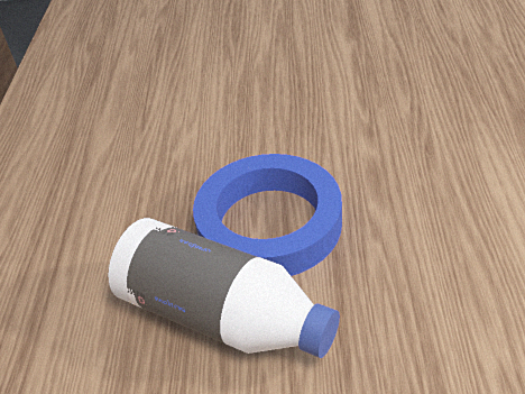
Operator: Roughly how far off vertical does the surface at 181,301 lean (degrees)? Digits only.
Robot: 28
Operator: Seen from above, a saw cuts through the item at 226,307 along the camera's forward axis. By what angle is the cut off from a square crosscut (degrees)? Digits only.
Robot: 29
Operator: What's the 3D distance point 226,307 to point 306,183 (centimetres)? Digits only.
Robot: 15
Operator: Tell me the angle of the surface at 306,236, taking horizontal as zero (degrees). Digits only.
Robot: 0
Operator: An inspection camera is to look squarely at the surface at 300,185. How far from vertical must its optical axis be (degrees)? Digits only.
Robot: 90
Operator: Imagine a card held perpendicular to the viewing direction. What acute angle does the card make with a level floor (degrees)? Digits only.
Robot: 47
